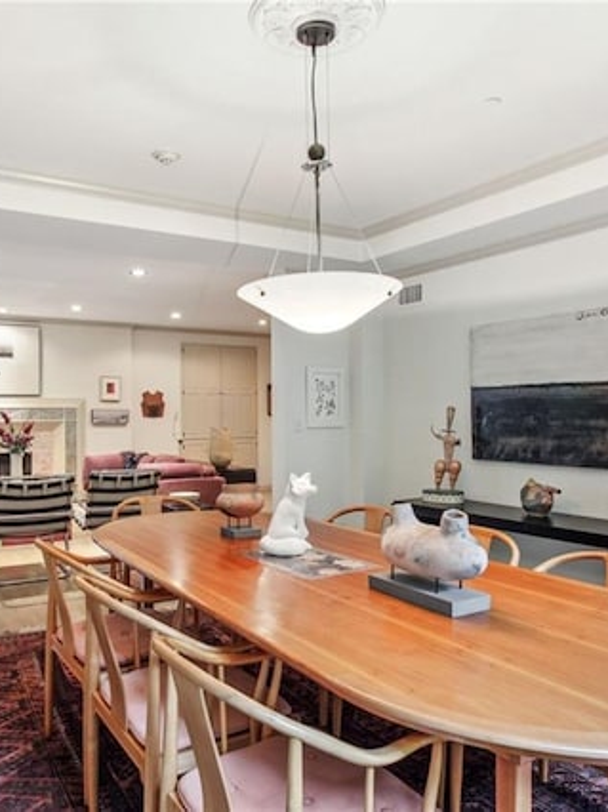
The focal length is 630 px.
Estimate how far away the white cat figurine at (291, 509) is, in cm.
238.5
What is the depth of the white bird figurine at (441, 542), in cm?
169.1
